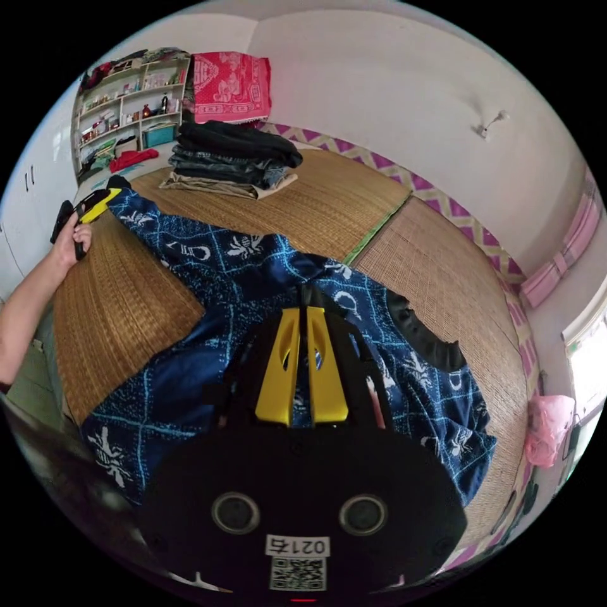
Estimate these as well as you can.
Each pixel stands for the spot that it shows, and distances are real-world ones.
- the spot at pixel x=361, y=315 to the spot at pixel x=265, y=165 dist: 513 millimeters.
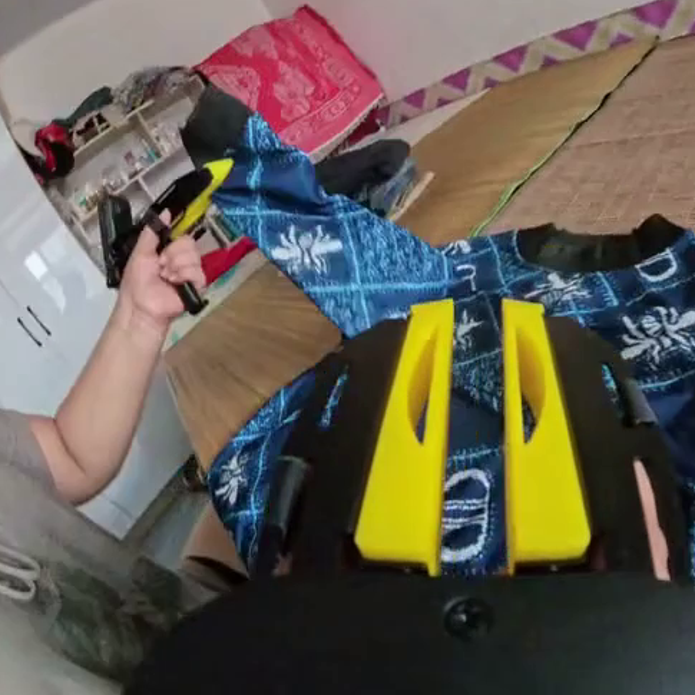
- the spot at pixel x=535, y=37 to the spot at pixel x=538, y=72 dist: 229 millimeters.
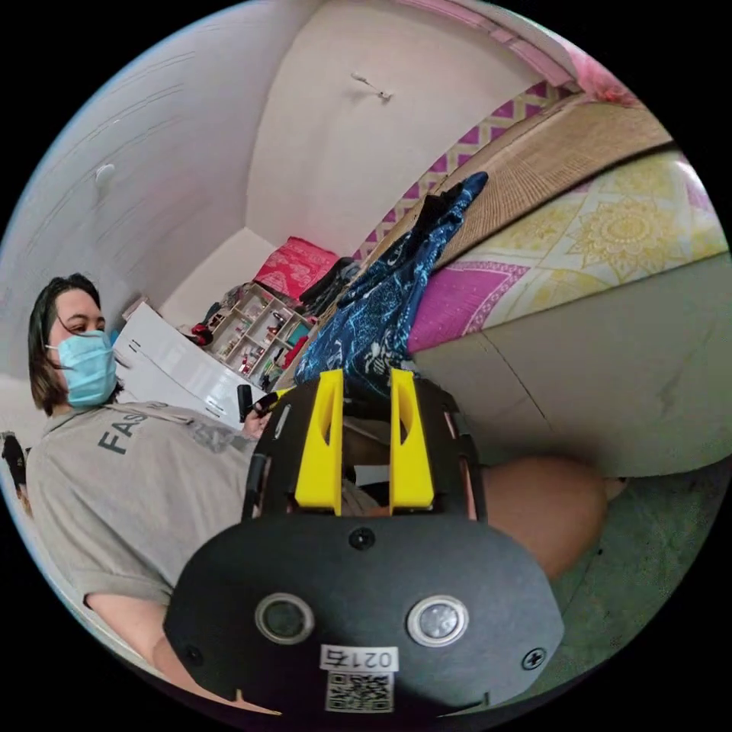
- the spot at pixel x=301, y=253 to the spot at pixel x=247, y=322 dist: 1462 millimeters.
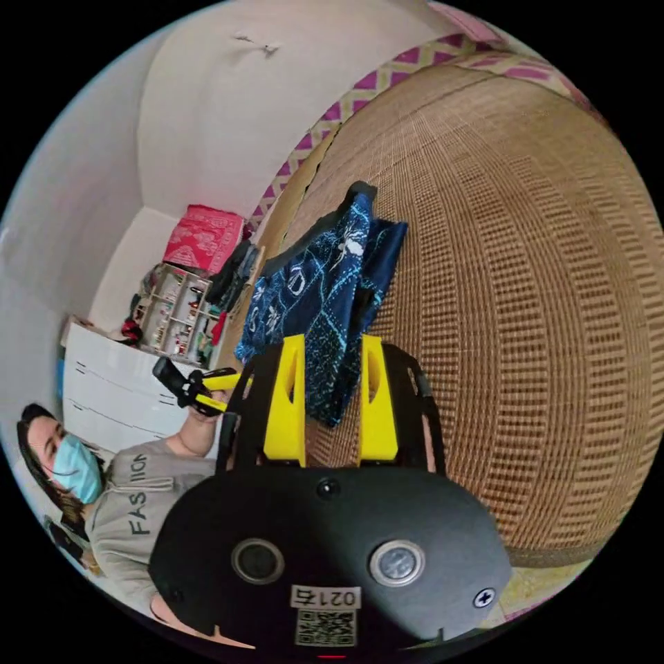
- the spot at pixel x=193, y=324 to the spot at pixel x=231, y=307 dist: 2114 millimeters.
